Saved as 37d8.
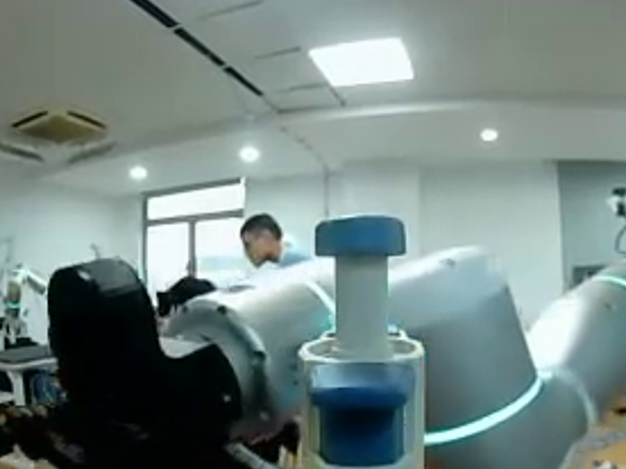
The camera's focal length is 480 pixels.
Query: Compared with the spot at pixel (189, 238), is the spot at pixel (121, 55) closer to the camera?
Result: Yes
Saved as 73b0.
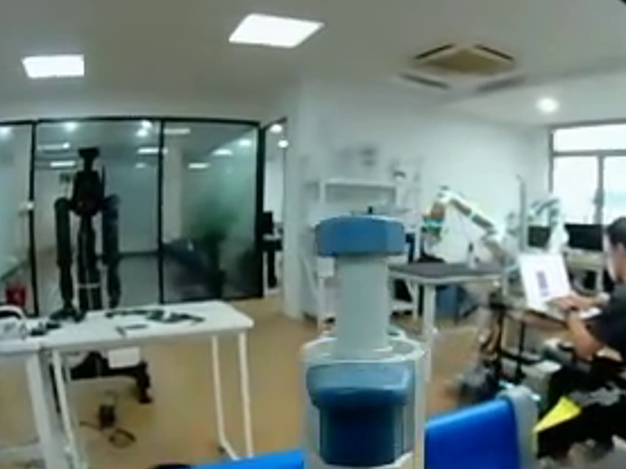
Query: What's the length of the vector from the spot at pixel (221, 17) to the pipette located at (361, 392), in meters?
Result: 3.72 m
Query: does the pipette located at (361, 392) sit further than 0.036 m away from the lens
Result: Yes
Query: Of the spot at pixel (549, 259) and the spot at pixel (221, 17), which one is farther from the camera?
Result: The spot at pixel (221, 17)
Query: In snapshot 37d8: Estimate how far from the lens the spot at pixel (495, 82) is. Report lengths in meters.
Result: 3.33 m
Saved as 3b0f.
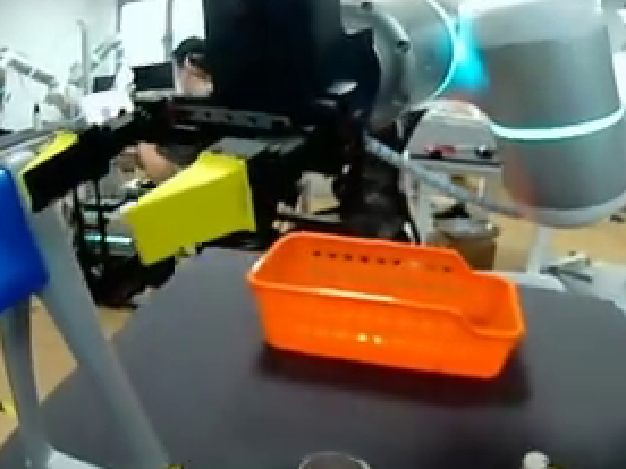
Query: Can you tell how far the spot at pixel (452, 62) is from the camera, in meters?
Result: 0.33 m
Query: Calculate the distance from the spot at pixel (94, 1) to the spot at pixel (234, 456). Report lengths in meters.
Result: 6.67 m
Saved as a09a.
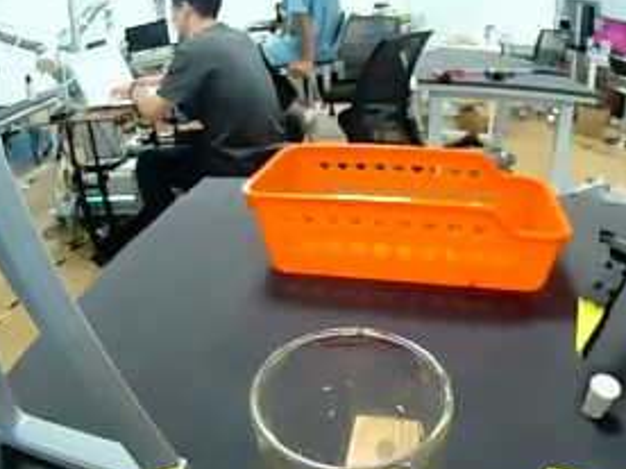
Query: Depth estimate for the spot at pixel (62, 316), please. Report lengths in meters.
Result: 0.21 m
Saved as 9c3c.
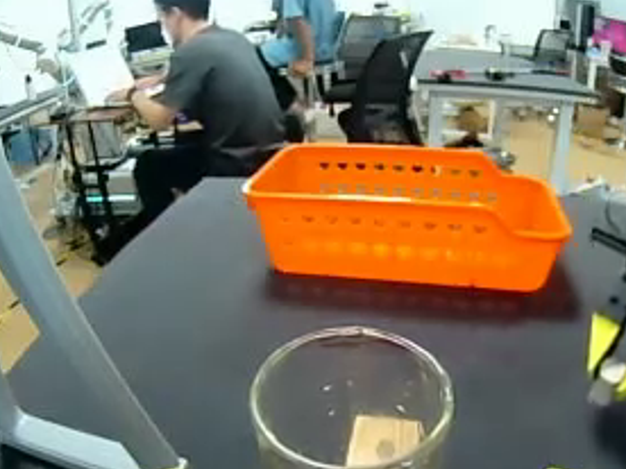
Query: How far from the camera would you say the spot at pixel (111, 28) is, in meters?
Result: 2.87 m
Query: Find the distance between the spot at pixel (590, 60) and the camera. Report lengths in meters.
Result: 3.90 m
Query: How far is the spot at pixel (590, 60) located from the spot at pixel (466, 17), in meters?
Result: 1.37 m
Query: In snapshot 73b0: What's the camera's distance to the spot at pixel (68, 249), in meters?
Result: 2.79 m
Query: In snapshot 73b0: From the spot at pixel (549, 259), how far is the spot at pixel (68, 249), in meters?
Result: 2.78 m
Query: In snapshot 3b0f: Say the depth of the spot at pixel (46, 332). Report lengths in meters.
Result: 1.95 m
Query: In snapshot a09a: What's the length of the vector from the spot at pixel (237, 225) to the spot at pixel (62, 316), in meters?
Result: 0.38 m
